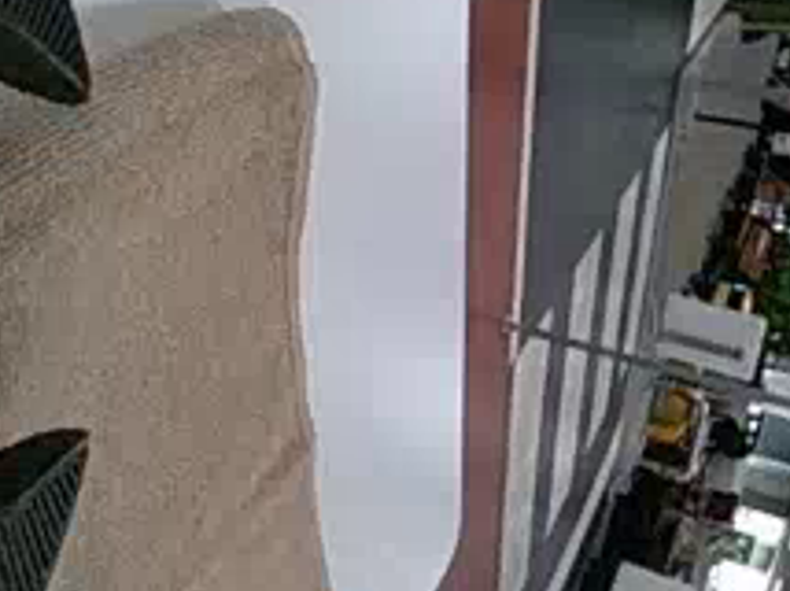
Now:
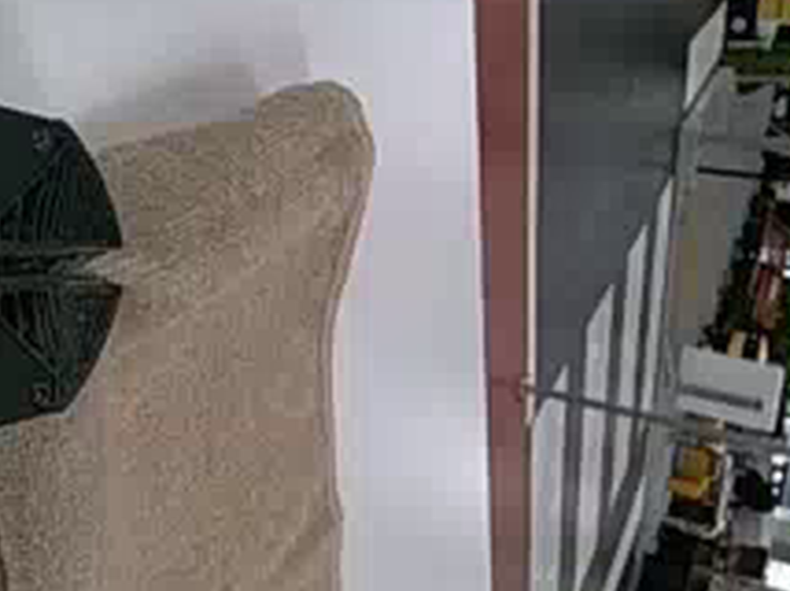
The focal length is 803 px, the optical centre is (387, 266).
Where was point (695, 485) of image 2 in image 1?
[672, 430]
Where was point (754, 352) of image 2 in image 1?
[739, 303]
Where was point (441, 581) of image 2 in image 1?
[408, 498]
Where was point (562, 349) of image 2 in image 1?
[548, 291]
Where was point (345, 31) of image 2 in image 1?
out of view
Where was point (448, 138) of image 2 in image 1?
[433, 45]
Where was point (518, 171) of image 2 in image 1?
[514, 109]
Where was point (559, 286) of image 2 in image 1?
[549, 227]
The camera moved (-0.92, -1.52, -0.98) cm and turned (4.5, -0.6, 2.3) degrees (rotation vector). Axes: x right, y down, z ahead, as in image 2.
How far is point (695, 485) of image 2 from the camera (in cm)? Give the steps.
Match in image 1: (672, 430)
Lens distortion: small
With the camera's turn undone = (672, 430) rotated by (-4.5, 0.6, -2.3) degrees = (695, 486)
Parallax in y = 486 - 485 = 1 px, too small to triangulate
Depth ≈ 839.6 cm
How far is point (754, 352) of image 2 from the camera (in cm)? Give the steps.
Match in image 1: (739, 303)
Lens distortion: small
With the camera's turn undone = (739, 303) rotated by (-4.5, 0.6, -2.3) degrees = (754, 352)
Parallax in x = 754 - 754 = 0 px, too small to triangulate
Depth ≈ 908.9 cm
